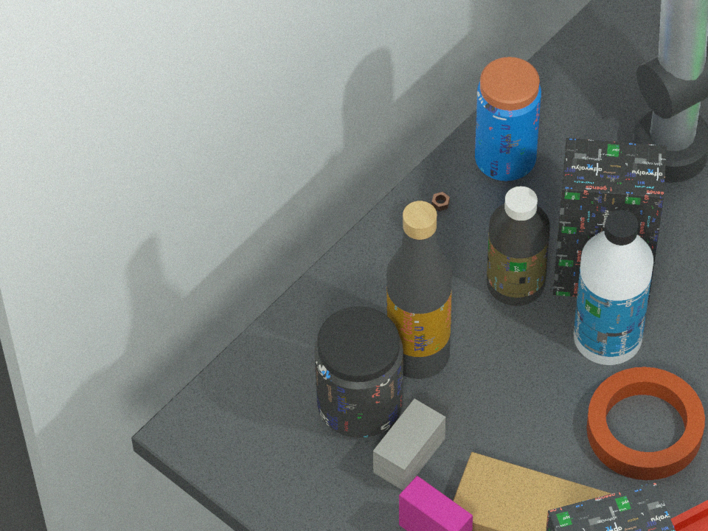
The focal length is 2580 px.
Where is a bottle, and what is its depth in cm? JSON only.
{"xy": [518, 248], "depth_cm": 242.5}
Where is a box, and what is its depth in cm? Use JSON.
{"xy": [605, 192], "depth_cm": 236.1}
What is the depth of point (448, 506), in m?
2.318
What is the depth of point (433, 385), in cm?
245.7
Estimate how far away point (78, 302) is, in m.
2.513
